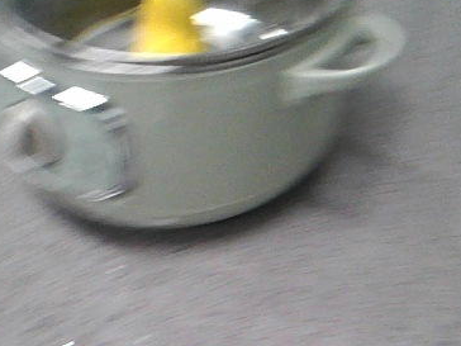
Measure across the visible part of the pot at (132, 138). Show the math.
True span ≈ 20.0 cm
Edge pixels: (4, 98), (336, 98)
Span in the image = 336 − 4 = 332 px
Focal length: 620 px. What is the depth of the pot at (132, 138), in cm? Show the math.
Distance from the camera = focal length × true span ÷ span in the image = 620 × 20.0 ÷ 332 = 37.3 cm
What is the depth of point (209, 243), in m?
0.429
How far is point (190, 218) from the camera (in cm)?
40.0
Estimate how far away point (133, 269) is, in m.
0.415
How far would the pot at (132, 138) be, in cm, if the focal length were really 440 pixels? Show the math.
Distance from the camera = focal length × true span ÷ span in the image = 440 × 20.0 ÷ 332 = 26.5 cm
